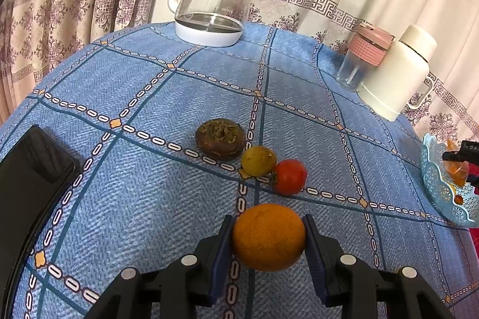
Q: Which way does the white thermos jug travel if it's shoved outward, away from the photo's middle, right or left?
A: right
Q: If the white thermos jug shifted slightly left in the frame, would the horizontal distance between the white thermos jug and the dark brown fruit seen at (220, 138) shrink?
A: yes
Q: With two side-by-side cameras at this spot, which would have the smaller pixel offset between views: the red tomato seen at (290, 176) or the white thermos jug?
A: the white thermos jug
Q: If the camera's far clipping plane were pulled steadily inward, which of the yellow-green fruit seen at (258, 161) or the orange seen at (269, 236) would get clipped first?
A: the yellow-green fruit
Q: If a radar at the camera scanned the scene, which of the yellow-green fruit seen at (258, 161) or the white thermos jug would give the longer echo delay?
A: the white thermos jug
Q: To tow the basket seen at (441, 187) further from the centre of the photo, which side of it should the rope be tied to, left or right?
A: right
